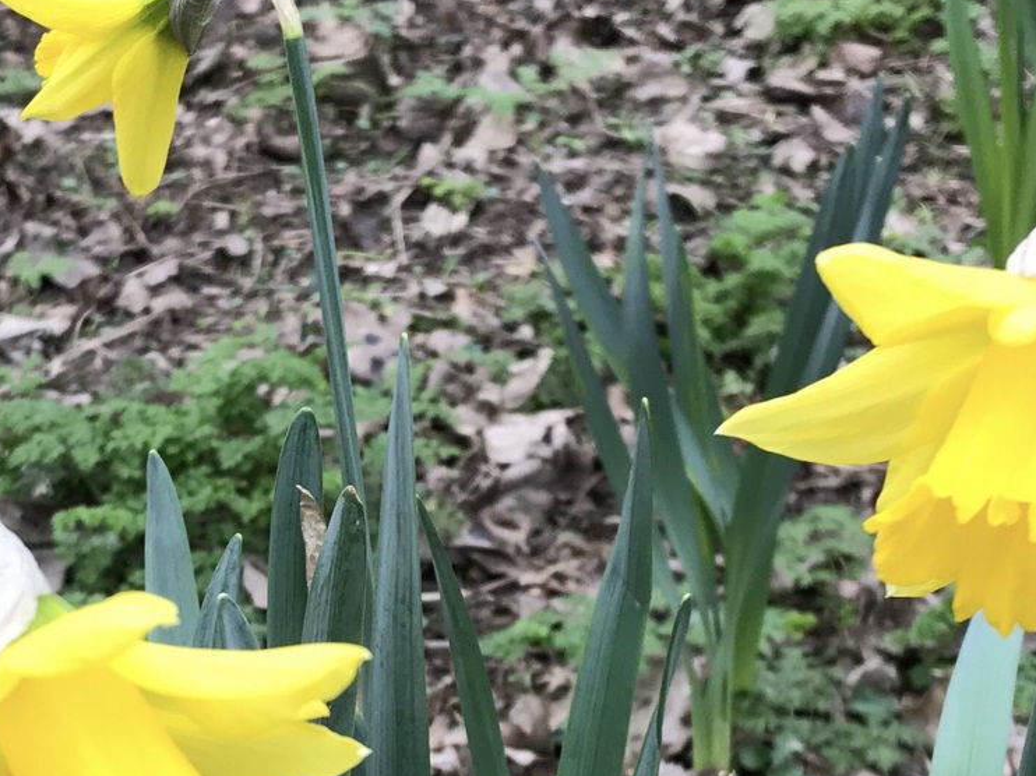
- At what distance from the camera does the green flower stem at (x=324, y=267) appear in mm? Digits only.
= 366
